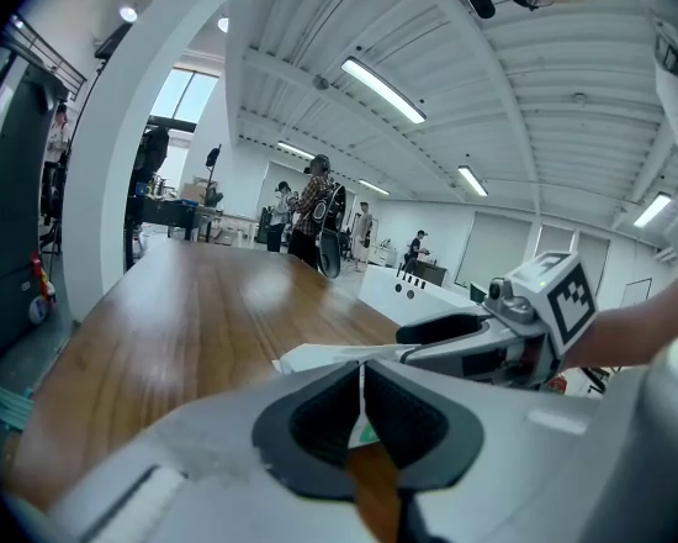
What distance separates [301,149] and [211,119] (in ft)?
9.77

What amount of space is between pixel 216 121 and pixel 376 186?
190.34 inches

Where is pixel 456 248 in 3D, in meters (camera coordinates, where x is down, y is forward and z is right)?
(-0.558, 4.074, 2.910)

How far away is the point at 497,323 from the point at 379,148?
4.18 meters

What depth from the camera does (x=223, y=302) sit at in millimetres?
338

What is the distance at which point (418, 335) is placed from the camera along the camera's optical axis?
20.3cm

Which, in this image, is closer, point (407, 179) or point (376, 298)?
point (376, 298)

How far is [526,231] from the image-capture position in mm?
2935

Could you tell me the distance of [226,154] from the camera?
4269 millimetres

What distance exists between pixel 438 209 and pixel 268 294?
16.629 ft

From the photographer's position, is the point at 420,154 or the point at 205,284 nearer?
the point at 205,284

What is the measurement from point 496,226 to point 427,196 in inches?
74.55

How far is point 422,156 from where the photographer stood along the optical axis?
9.550 feet

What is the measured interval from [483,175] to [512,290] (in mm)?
4339

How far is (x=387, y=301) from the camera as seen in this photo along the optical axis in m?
2.35

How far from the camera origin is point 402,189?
4.51 meters

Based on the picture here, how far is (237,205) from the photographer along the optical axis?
4.81m

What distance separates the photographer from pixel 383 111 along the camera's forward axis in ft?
7.13

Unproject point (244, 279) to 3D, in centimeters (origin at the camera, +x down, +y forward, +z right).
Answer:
(2.3, 48.0, -25.5)

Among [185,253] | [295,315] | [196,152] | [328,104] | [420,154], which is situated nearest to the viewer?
[295,315]

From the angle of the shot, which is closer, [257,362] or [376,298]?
[257,362]

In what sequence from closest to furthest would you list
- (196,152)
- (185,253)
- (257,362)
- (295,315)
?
1. (257,362)
2. (295,315)
3. (185,253)
4. (196,152)

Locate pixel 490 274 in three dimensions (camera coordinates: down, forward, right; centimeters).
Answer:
(9.7, 360.6, 355.1)
